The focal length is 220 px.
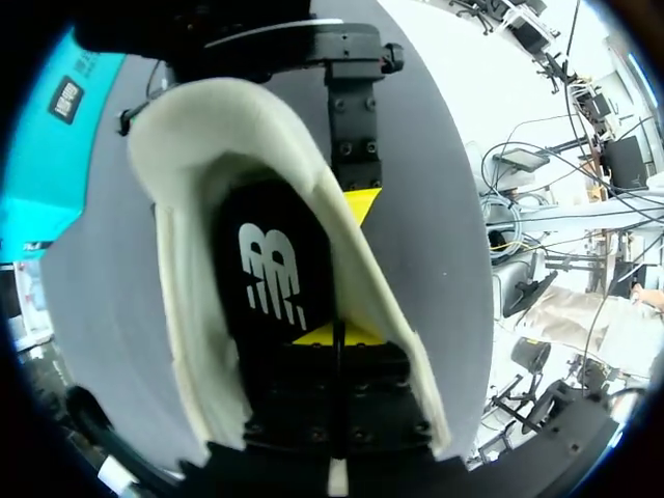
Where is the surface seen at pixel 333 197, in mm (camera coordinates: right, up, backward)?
(-1, 15, -67)

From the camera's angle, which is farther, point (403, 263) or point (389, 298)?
point (403, 263)

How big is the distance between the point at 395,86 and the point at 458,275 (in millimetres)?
182

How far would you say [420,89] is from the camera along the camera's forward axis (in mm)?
165

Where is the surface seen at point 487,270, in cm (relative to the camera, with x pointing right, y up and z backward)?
(14.5, -2.5, -17.4)

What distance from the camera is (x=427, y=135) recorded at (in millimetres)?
164

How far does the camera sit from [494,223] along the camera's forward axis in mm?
801

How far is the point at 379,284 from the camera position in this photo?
0.08 m

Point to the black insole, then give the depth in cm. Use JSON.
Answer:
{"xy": [275, 275], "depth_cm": 10.5}

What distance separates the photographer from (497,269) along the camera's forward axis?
736 mm

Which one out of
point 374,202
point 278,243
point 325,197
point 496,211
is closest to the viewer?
point 325,197

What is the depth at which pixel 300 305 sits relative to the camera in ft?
0.36

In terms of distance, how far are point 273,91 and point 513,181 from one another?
976mm

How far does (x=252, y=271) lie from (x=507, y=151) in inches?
38.30

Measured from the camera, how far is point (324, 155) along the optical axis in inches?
5.91

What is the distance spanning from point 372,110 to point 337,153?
0.03 metres

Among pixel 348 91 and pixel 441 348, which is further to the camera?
pixel 441 348

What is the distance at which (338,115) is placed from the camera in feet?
0.28
